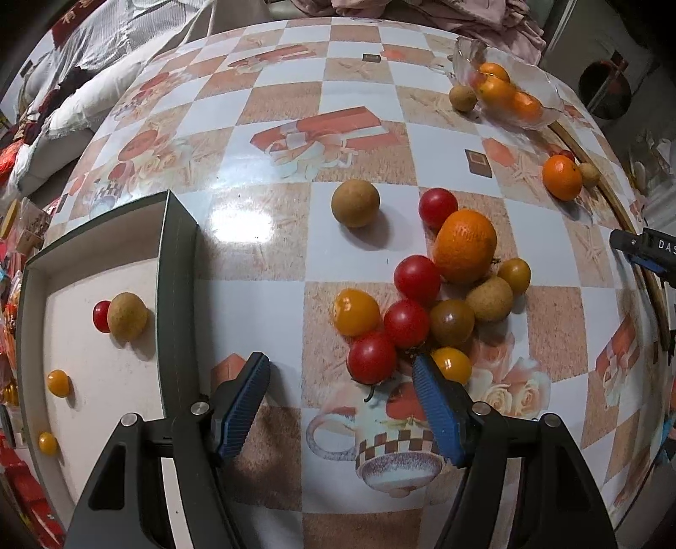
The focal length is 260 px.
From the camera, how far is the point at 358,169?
0.500ft

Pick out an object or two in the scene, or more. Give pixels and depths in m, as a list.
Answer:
- red cherry tomato (372, 358): 0.105 m
- yellow tomato (451, 364): 0.105 m
- single longan (355, 203): 0.123 m
- dark box (178, 270): 0.115 m
- orange (465, 246): 0.106 m

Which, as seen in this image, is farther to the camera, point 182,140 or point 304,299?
point 182,140

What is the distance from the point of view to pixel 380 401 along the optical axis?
11.8 cm

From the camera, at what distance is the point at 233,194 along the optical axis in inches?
5.82

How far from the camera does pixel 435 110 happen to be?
17.3 cm

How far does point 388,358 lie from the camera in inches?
4.15

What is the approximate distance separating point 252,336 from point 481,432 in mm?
110

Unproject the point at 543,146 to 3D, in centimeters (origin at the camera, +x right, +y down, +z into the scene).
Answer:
(20.4, -14.2, 17.2)

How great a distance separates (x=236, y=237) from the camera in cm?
14.0

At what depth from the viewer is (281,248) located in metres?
0.14

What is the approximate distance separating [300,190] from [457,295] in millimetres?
108

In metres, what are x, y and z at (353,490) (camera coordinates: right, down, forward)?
(0.007, 0.104, 0.105)

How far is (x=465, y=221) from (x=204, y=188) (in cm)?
15.9

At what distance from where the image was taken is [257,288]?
0.434 feet

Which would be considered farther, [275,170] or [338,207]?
[275,170]

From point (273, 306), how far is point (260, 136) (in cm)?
12.8

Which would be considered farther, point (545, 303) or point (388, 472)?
point (545, 303)
